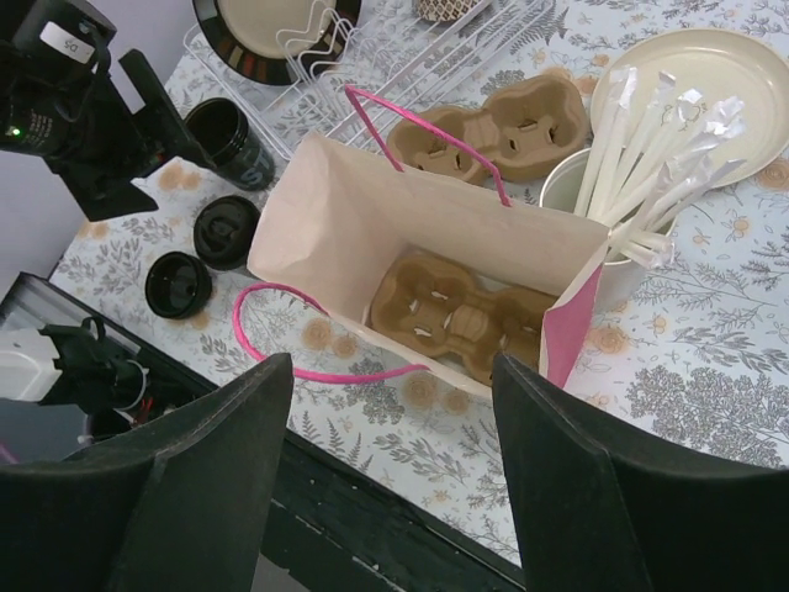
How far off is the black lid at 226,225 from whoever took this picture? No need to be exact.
543 millimeters.
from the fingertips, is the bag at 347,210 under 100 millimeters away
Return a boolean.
False
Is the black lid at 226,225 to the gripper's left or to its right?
Left.
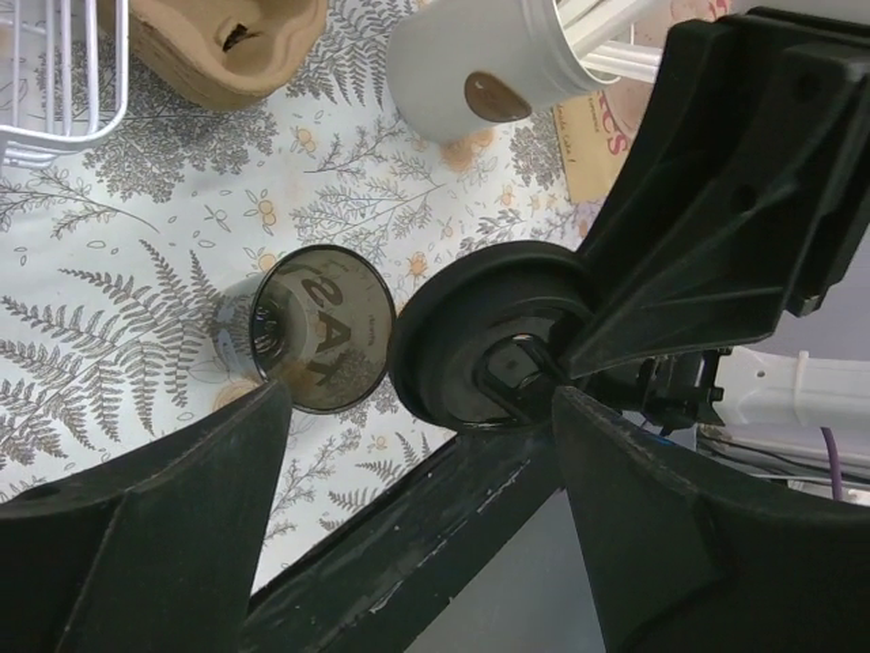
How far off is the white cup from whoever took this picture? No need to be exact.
367 millimeters.
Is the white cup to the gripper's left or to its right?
Right.
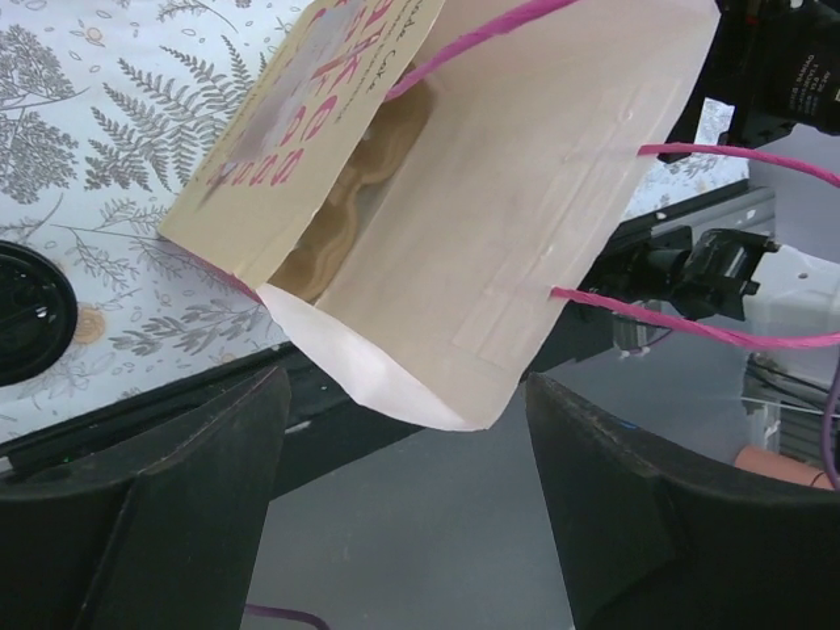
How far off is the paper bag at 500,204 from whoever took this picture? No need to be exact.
276 millimeters.
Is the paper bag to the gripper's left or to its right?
Right.
